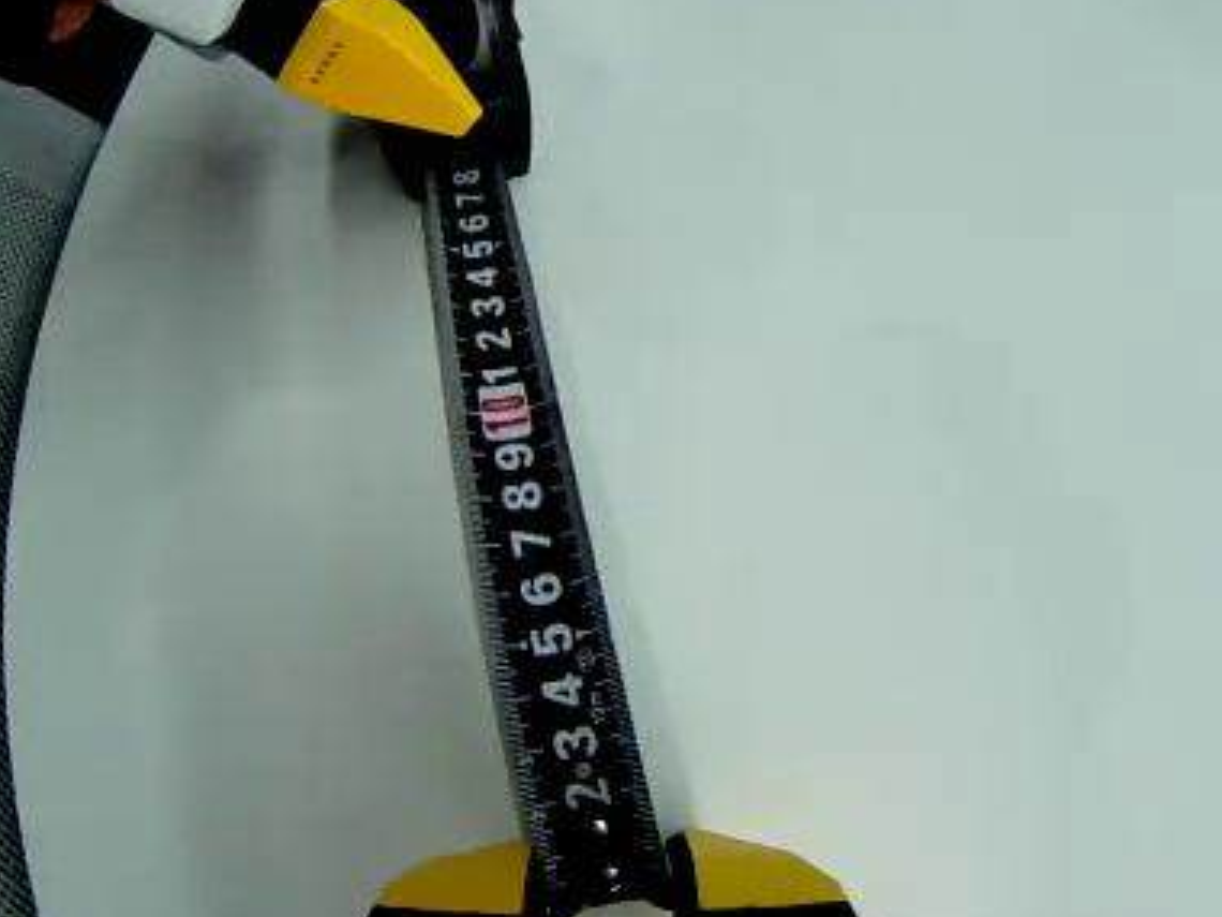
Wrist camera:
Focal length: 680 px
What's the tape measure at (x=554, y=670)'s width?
23 mm
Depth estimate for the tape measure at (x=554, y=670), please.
122 mm
